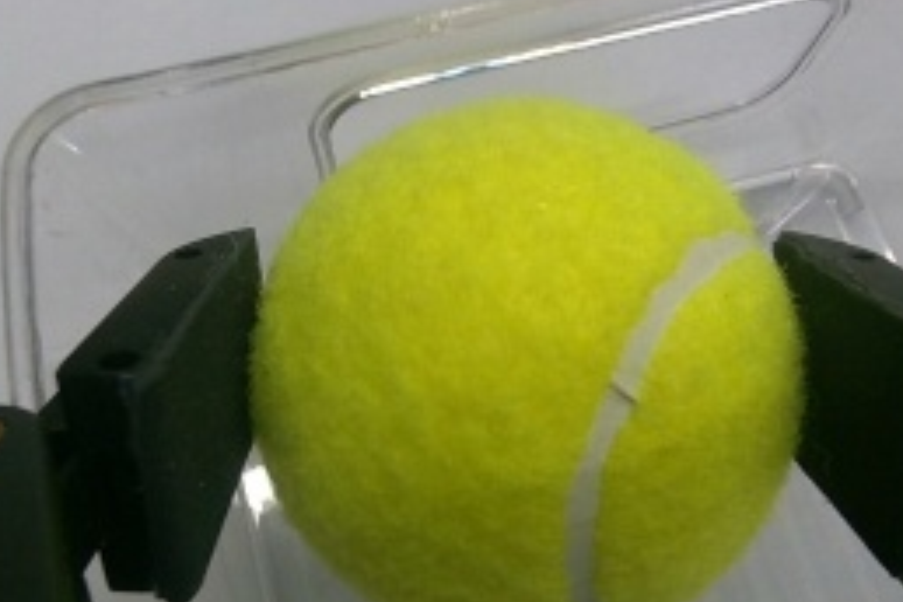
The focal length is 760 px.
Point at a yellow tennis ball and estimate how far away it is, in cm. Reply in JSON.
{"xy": [519, 365], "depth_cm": 7.7}
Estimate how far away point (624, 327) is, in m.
0.08
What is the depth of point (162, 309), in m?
0.09
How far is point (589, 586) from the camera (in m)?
0.09
